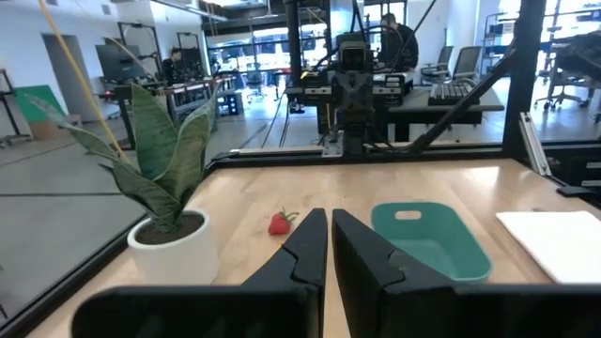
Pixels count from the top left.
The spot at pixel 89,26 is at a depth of 4.5m.
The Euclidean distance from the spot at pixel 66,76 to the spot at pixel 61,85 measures 0.2m.
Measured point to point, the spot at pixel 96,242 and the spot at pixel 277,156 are 2.0m apart.
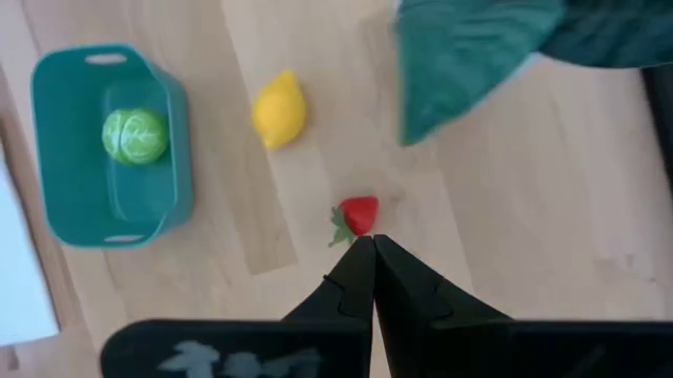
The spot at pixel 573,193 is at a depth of 0.3m.
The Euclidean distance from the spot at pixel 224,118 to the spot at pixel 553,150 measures 0.3m.
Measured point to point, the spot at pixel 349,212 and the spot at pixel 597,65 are 0.2m apart.
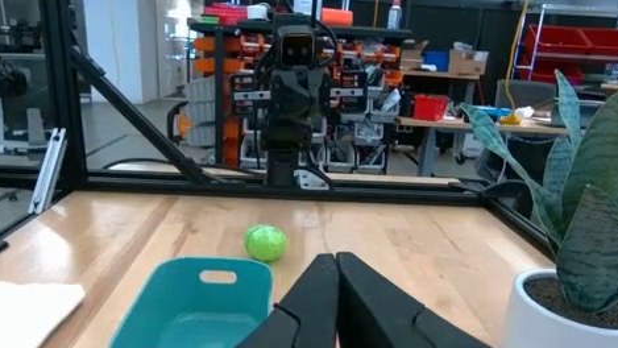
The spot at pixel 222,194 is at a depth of 0.7m.
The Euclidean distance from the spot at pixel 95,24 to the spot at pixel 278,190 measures 4.8m.
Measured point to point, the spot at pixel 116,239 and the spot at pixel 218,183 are 0.2m apart.
